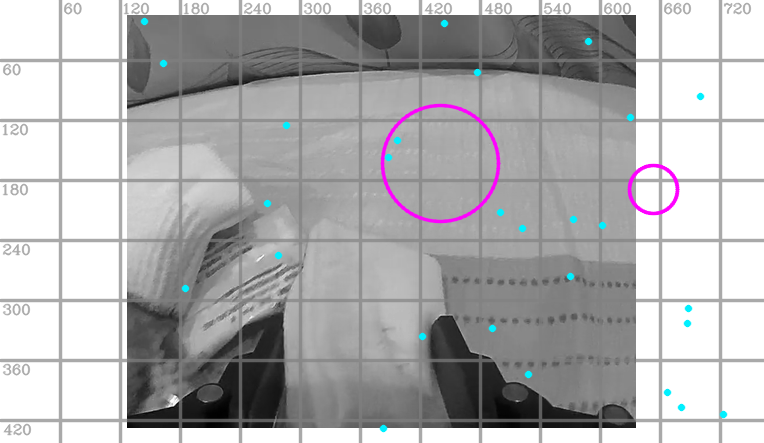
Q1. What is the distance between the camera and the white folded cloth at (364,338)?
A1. 10.7 centimeters

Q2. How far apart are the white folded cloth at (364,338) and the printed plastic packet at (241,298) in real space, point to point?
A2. 6.4 centimeters

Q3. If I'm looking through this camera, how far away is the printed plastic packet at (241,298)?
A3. 14.2 centimeters

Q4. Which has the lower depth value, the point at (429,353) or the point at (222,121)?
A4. The point at (429,353)

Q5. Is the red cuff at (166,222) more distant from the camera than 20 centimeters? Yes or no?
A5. No

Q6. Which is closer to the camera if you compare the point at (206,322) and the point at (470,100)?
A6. The point at (206,322)

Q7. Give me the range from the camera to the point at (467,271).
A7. 16.3 centimeters

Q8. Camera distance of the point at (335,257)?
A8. 12.4 centimeters

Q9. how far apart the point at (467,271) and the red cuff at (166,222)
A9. 13.5 centimeters

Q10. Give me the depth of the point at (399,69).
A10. 31.4 centimeters

